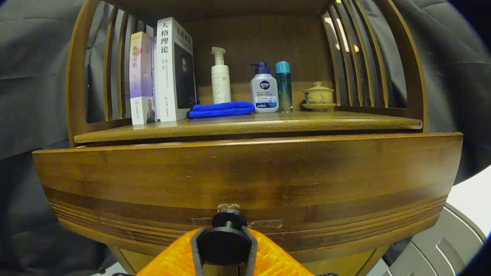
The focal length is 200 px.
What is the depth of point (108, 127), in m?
0.339
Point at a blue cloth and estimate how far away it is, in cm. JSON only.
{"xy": [236, 107], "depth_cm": 39.6}
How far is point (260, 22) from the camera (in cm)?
46.5
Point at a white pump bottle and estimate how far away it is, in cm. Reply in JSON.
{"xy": [219, 70], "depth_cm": 42.2}
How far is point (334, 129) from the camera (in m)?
0.209
